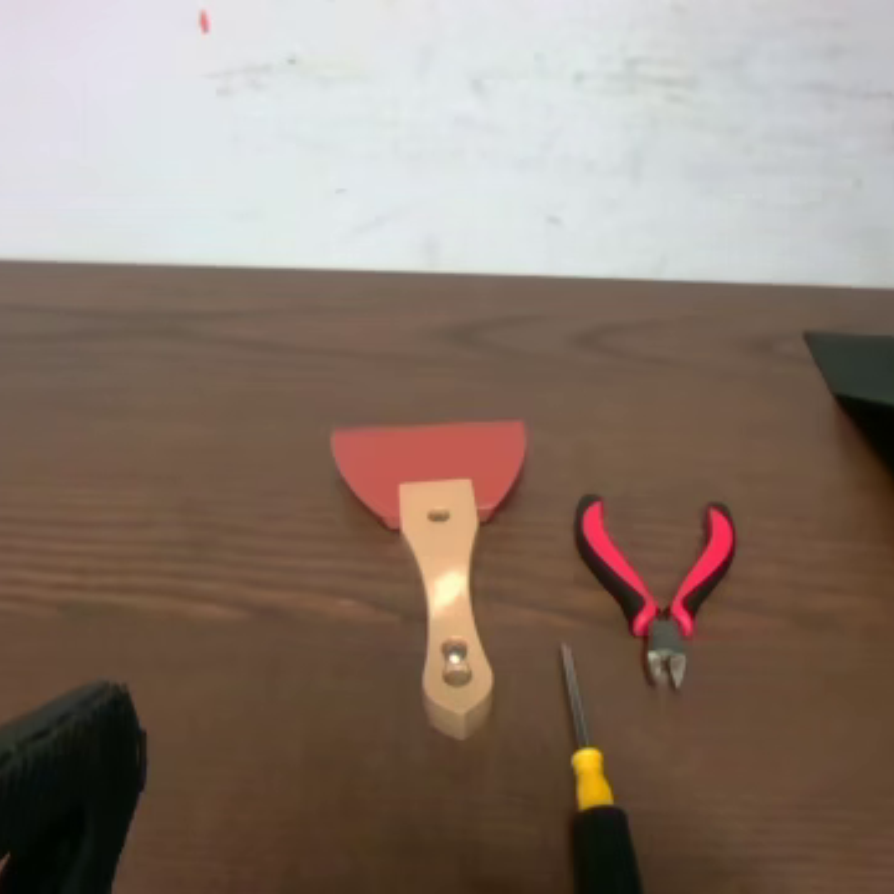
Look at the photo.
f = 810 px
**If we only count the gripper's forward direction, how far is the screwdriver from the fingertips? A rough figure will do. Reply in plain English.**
The screwdriver lies ahead of the gripper tips, along the gripper axis, by 4in.

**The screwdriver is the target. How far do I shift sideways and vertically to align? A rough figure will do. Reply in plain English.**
Centering the claw on the screwdriver means moving it 1in right and 5in down.

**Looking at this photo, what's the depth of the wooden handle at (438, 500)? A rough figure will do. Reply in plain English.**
From where the picture was taken, the wooden handle is about 14in away.

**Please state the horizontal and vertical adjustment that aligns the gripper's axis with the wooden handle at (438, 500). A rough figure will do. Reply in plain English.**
The alignment correction needed for the wooden handle at (438, 500) in gripper coordinates is 2in left and 4in down.

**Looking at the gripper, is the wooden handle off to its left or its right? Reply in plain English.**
The wooden handle lies to the gripper's left.

